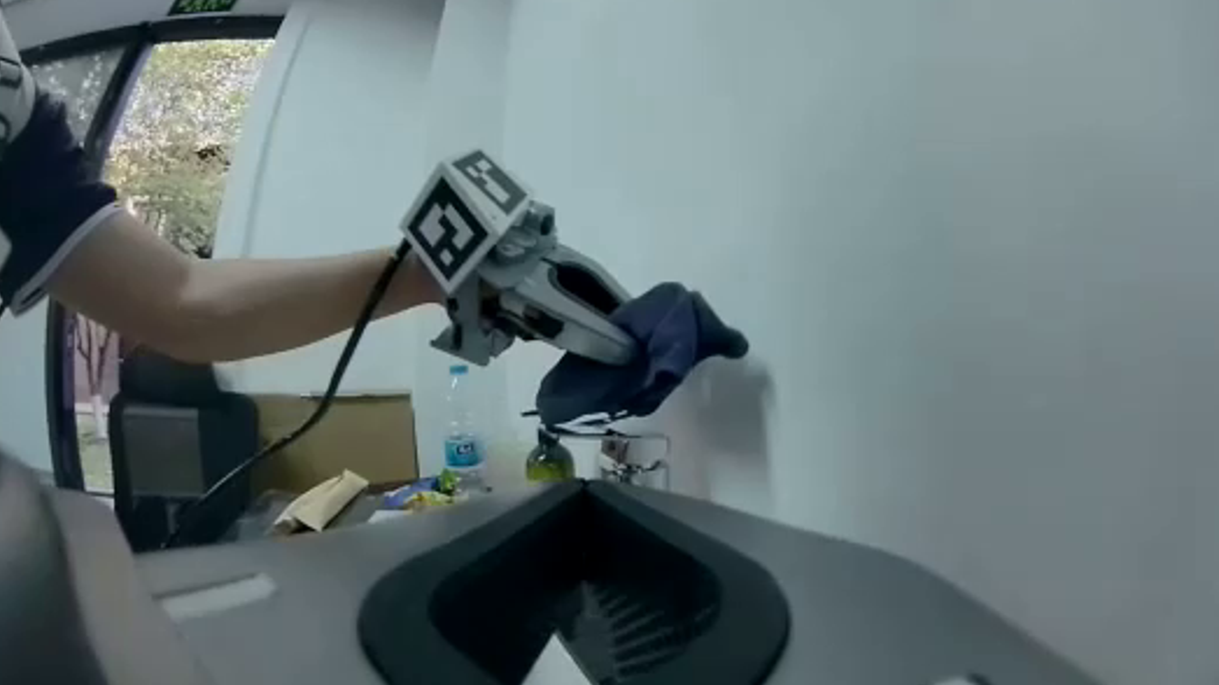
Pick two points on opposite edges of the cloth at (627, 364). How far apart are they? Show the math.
True size: about 14.6 cm
Opposite edges: (541, 419), (713, 311)
Apparent size = sqrt((713 - 541)^2 + (419 - 311)^2) = 203 px
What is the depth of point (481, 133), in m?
0.81
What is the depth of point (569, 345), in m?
0.25
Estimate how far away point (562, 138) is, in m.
0.54
